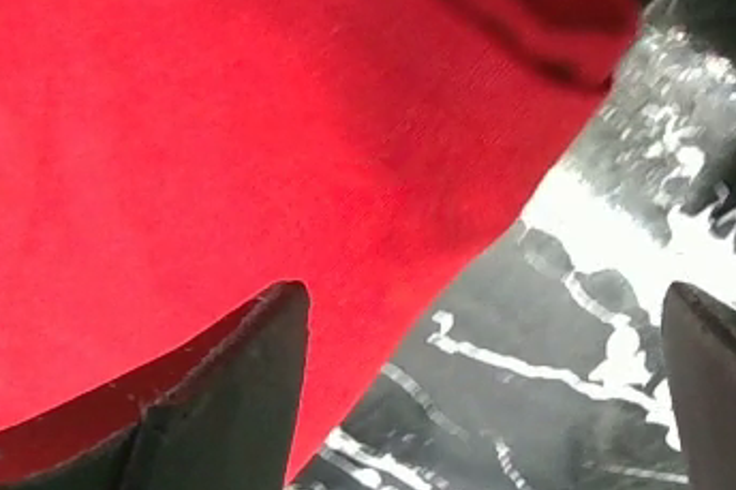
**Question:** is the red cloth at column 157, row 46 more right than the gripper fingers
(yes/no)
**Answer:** No

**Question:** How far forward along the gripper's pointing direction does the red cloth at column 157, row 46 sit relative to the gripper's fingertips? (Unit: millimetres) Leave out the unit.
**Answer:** 55

